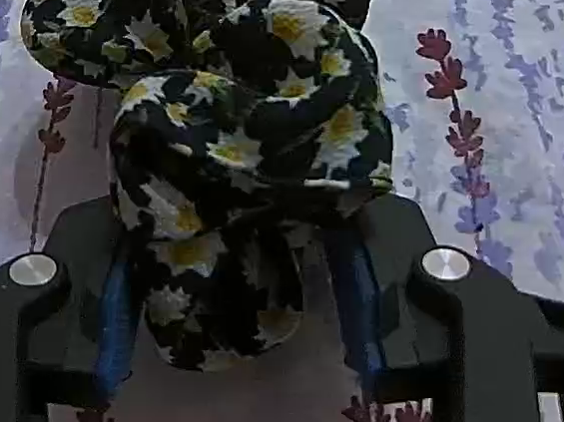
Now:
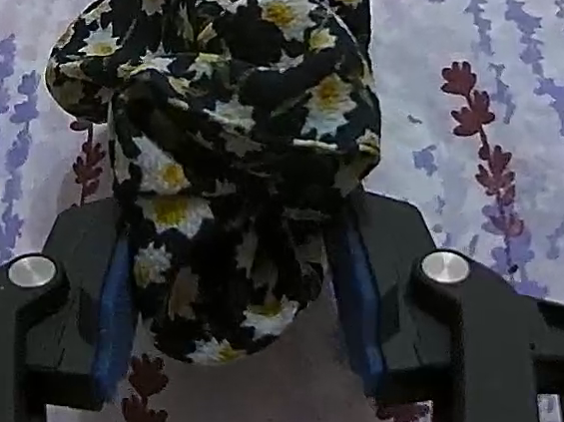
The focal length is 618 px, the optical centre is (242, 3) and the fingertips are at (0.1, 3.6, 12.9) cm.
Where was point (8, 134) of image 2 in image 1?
out of view
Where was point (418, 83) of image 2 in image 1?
[395, 45]
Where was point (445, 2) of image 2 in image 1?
out of view
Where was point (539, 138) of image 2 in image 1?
[508, 108]
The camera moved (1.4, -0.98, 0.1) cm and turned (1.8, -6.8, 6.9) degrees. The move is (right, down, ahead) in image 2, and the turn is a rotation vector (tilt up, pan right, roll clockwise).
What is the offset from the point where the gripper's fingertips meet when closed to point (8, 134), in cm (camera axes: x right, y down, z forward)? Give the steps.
In image 1: out of view, so can't triangulate
Depth by eye ~ 15.4 cm
Right of the camera ~ -6.3 cm
Down from the camera ~ 3.5 cm
From the fingertips = (right, down, depth) - fingertips = (-6.3, 3.5, 15.4) - (0.1, 3.6, 12.9) = (-6.4, -0.1, 2.5) cm
Is that point where the fingertips would close? no
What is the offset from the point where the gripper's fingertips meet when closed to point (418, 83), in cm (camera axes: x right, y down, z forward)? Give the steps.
In image 1: (395, 45)
Lens distortion: small
Corrected for the turn = (395, 45) rotated by (-1.8, 6.8, -6.9) degrees = (481, 43)
Shift in x = 481 - 418 = 63 px
Pixels from centre = 481 - 242 = 239 px
Depth = (focal length * move right - pixels from centre * move ahead) / shift = (618 * 1.4 - 239 * 0.1) / 63 = (865.2 - 23.9) / 63 = 841.3 / 63 = 13.4 cm
Right of the camera = (x - centre x) * depth / focal length = (418 - 242) * 13.4 / 618 = 3.8 cm
Down from the camera = (y - centre y) * depth / focal length = (83 - 3) * 13.4 / 618 = 1.7 cm
From the fingertips = (right, down, depth) - fingertips = (3.8, 1.7, 13.4) - (0.1, 3.6, 12.9) = (3.7, -1.9, 0.5) cm
Is that point where the fingertips would close? maybe
